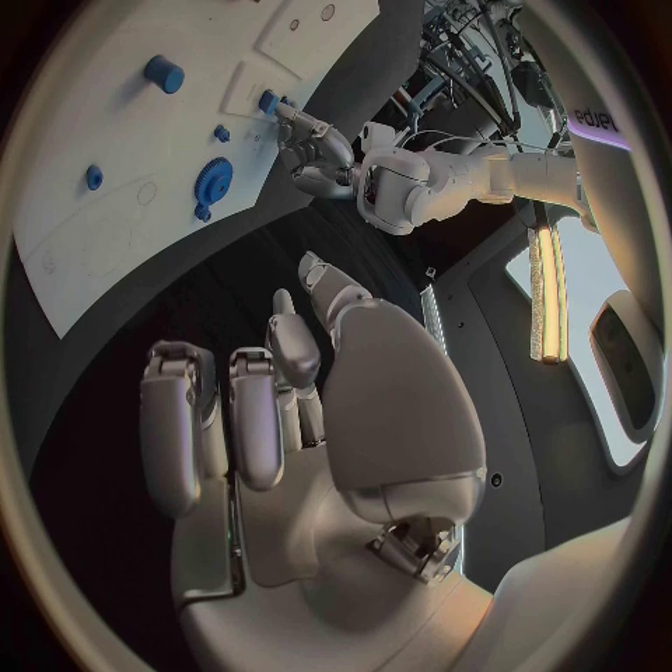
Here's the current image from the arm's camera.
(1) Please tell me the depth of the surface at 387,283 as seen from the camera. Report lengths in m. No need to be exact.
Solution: 1.9 meters
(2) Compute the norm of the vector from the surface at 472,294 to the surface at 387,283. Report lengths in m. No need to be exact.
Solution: 1.2 meters
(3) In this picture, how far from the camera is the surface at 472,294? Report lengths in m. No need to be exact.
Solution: 1.9 meters
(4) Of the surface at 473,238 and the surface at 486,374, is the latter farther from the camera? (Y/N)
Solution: N
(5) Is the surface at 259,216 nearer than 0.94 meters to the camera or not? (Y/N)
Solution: Y
